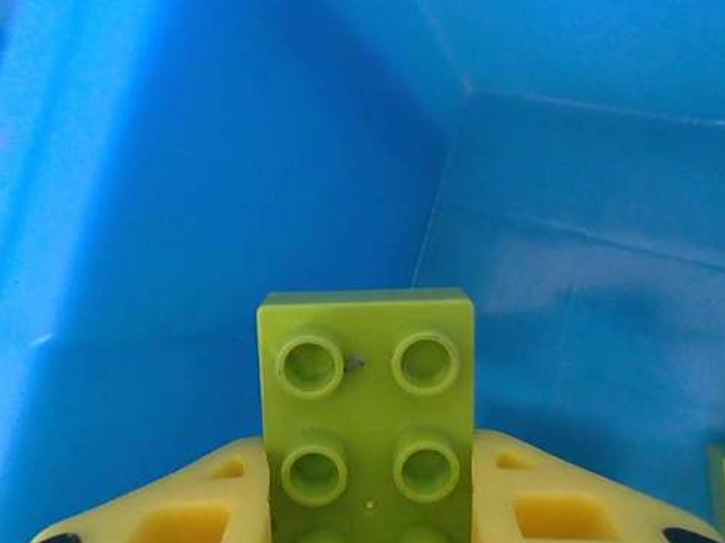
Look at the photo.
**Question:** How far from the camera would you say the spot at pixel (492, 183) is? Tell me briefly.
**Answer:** 153 mm or so.

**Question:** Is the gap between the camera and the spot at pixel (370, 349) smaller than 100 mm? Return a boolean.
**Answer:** True

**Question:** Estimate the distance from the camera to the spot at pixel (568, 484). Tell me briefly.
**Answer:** Approximately 73 mm.

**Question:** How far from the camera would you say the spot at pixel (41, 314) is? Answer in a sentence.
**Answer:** The spot at pixel (41, 314) sits about 67 mm away.

